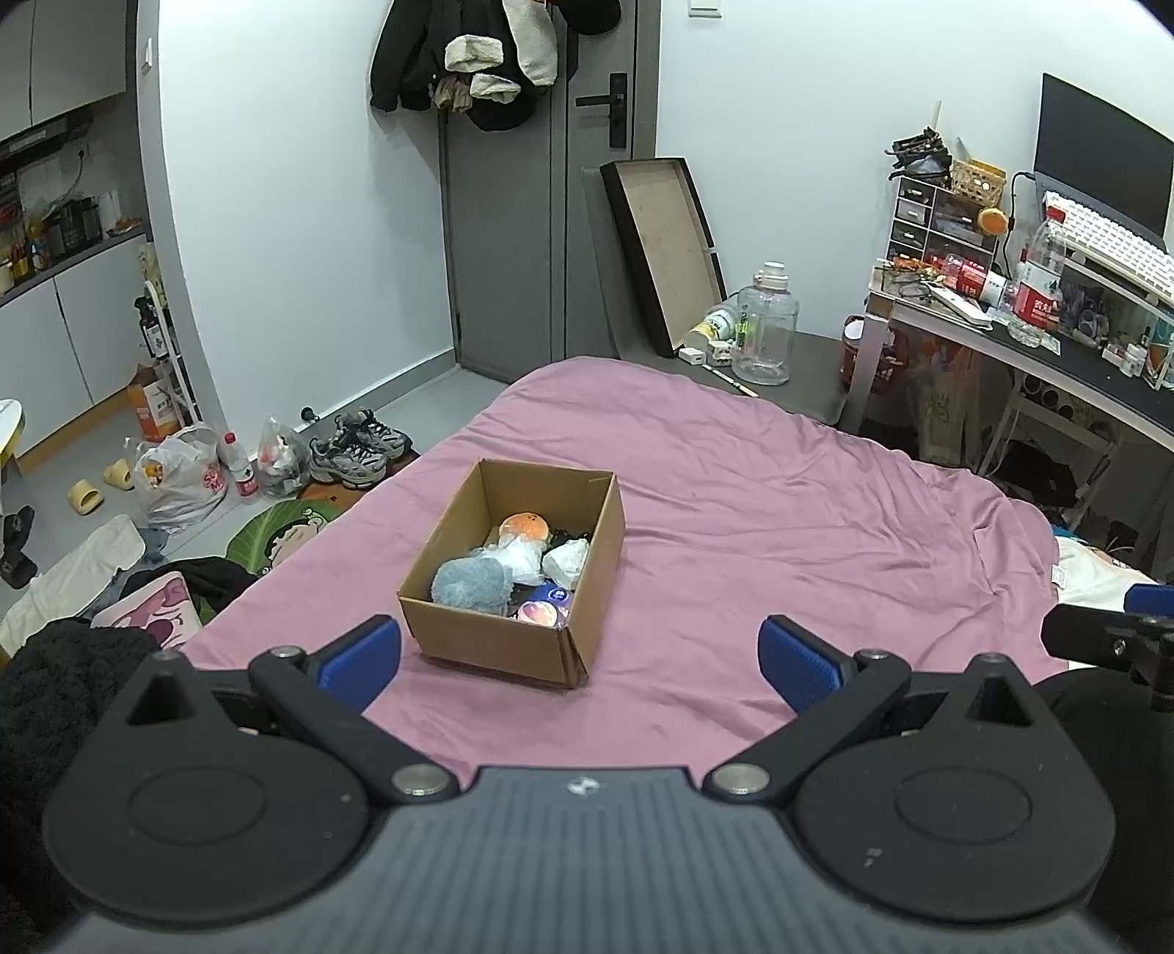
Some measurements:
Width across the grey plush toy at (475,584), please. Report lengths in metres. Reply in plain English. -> Edge to edge, the grey plush toy at (475,584) spans 0.067 m.
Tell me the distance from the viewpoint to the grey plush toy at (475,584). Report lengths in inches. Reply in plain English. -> Along the camera's viewing axis, the grey plush toy at (475,584) is 17.6 in out.
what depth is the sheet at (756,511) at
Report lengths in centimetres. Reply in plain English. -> Looking through the camera, the sheet at (756,511) is about 63.4 cm away.
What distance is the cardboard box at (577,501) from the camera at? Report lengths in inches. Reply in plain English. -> Measured from the camera, the cardboard box at (577,501) is 22.3 in away.
